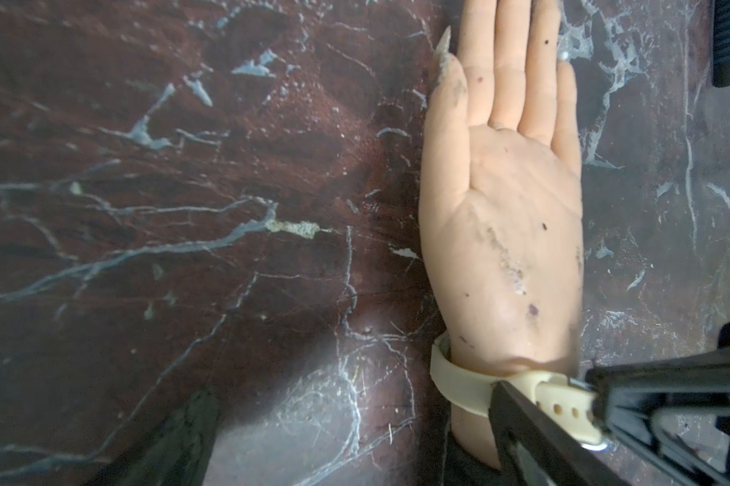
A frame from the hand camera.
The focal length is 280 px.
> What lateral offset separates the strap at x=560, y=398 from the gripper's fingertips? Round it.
7 cm right.
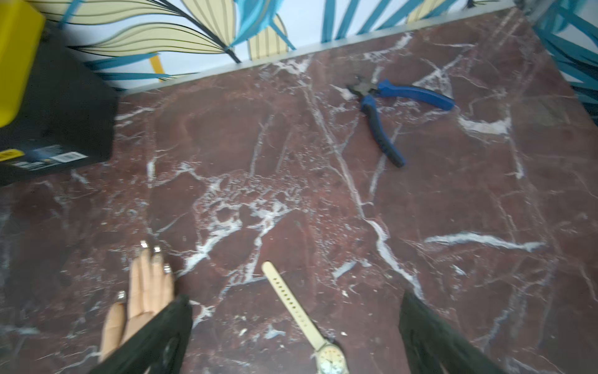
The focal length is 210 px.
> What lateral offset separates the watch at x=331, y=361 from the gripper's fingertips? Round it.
4 cm right.
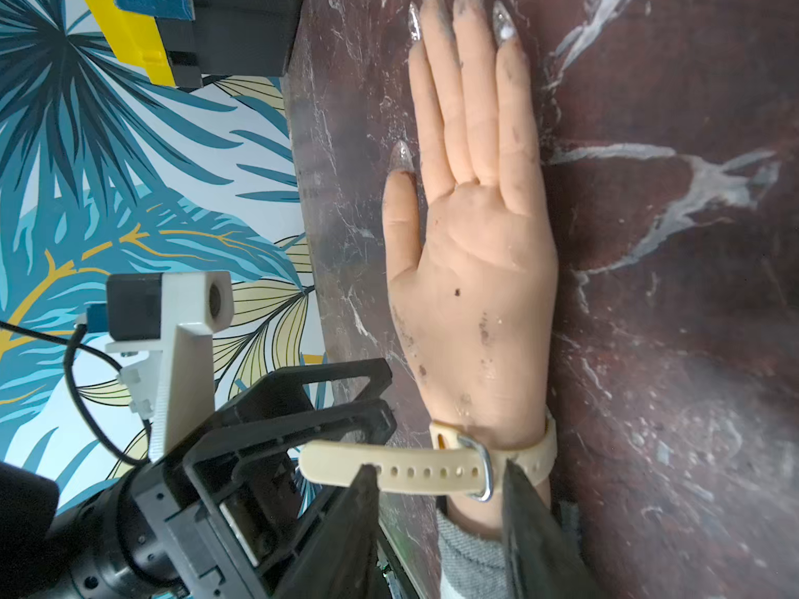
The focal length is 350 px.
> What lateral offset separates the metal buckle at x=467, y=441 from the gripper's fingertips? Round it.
1 cm right.
